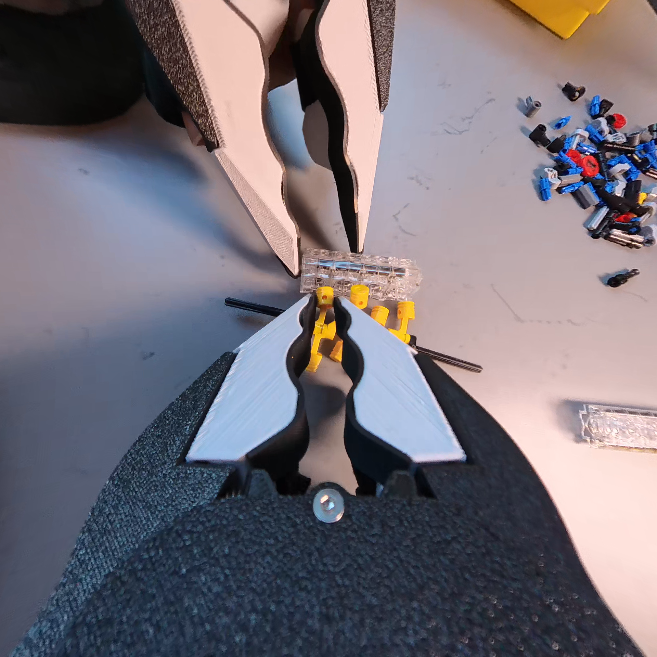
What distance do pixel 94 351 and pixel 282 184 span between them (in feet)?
0.422

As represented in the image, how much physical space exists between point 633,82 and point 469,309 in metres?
0.274

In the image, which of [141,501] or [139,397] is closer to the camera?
[141,501]

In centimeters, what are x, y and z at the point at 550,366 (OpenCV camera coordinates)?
(13.8, 2.3, 17.1)

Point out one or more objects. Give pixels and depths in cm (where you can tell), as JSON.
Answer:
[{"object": "clear block", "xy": [361, 275]}, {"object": "end piston", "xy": [324, 297], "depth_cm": 14.5}, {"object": "black pin", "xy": [622, 277], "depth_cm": 18.3}]

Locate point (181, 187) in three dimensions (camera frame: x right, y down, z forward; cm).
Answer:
(-9.1, -8.7, 17.0)

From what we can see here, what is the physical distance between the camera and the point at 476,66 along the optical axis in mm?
222

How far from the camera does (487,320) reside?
17.4cm

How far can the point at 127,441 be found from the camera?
13.7 cm

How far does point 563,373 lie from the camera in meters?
0.171

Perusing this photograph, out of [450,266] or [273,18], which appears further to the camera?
[450,266]

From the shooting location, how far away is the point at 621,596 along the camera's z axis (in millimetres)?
146

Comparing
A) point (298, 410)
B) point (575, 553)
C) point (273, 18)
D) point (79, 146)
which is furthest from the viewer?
point (79, 146)

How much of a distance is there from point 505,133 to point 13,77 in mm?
316

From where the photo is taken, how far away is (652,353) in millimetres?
181

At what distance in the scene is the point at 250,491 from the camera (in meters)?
0.057

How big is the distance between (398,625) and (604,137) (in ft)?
1.074

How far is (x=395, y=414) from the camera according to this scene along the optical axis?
0.244ft
